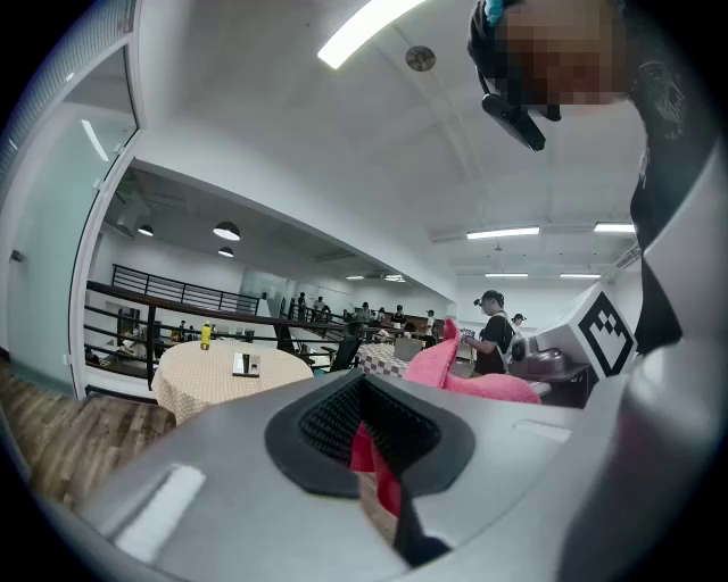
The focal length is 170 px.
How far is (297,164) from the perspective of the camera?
6.862 feet

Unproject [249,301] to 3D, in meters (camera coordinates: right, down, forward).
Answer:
(-5.385, 0.625, 7.234)

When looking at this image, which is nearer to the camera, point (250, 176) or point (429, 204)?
point (250, 176)

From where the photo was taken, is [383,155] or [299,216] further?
[383,155]

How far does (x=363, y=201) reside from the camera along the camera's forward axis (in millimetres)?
3080

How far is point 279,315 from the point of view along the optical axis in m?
8.467

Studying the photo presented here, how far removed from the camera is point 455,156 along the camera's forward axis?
7.936ft

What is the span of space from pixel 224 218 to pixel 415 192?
6490mm

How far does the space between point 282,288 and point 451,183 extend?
8465 millimetres

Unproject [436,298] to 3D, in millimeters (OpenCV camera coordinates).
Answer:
(3308, 449, 7503)

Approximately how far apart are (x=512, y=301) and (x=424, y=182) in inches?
248.39

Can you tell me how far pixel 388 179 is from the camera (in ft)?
11.055

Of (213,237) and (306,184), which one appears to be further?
(213,237)

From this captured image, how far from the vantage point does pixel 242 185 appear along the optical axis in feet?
5.135

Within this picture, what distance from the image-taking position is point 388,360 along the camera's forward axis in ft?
6.763

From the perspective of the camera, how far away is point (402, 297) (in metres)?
8.260

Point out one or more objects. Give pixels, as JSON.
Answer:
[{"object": "cloth", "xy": [484, 387]}]

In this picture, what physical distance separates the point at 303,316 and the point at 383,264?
19.144 feet
